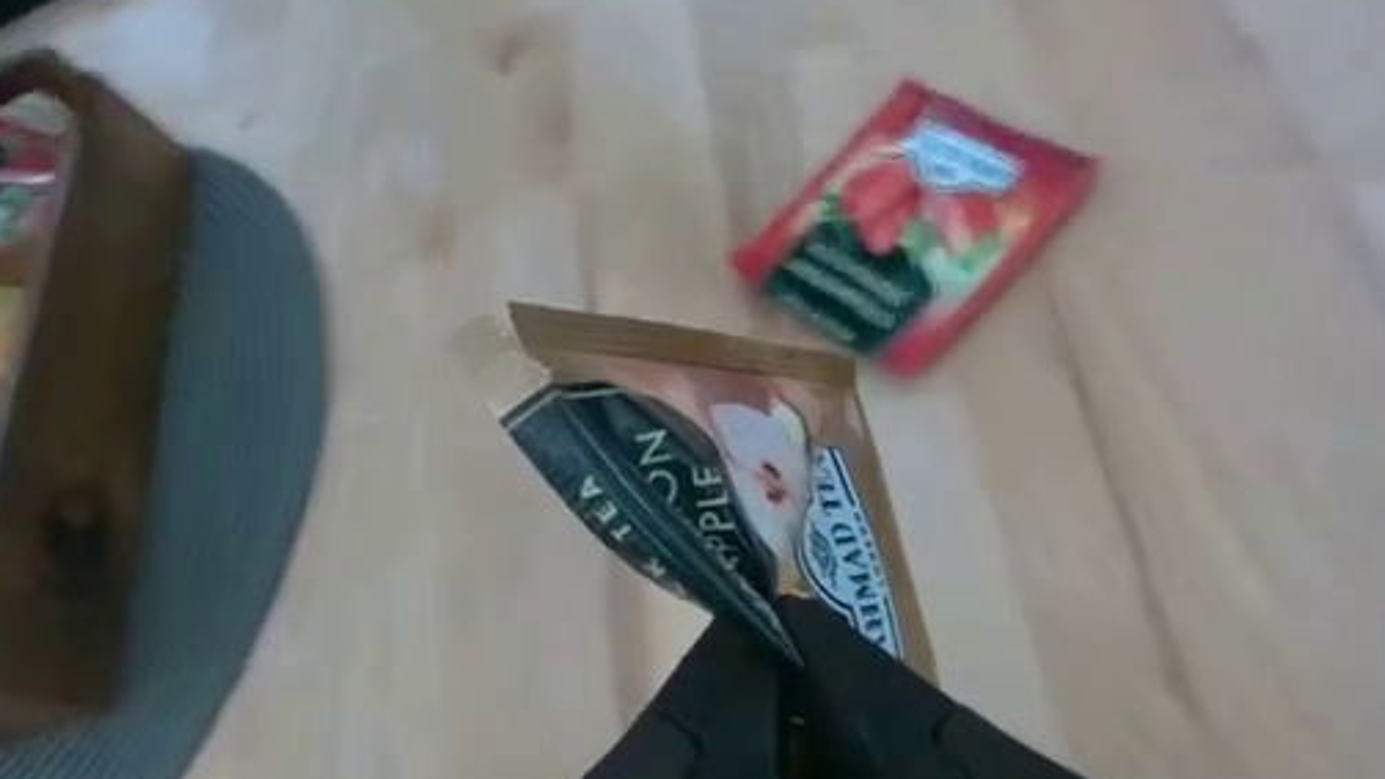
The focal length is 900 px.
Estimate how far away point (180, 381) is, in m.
0.324
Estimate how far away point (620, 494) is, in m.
0.095
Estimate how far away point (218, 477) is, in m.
0.297
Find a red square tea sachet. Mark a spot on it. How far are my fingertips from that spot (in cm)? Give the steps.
Where the fingertips would meet: at (762, 623), depth: about 11.0 cm
Red square tea sachet: at (926, 218), depth: about 23.3 cm
Forward = object depth - fingertip depth = 23.3 - 11.0 = 12.3 cm
Right of the fingertips: about 5.4 cm
Down from the fingertips: about -8.4 cm
Distance = sqrt(forward^2 + right^2 + down^2) = sqrt(12.3^2 + 5.4^2 + (-8.4)^2) = 15.8 cm
